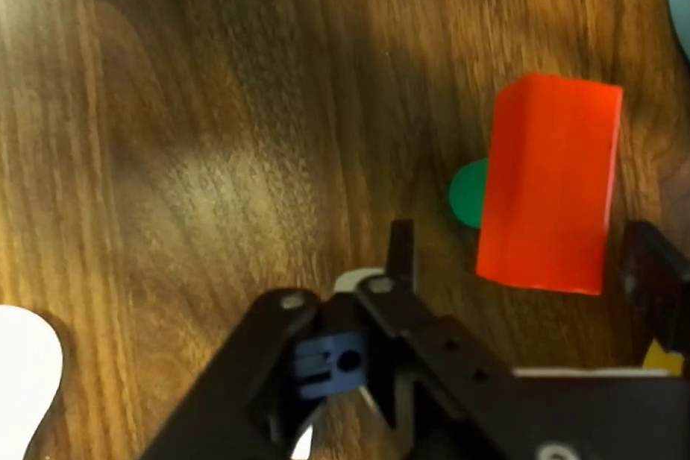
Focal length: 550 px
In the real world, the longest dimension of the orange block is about 0.060 m.
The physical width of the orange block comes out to 0.039 m.
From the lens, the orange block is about 0.152 m away.
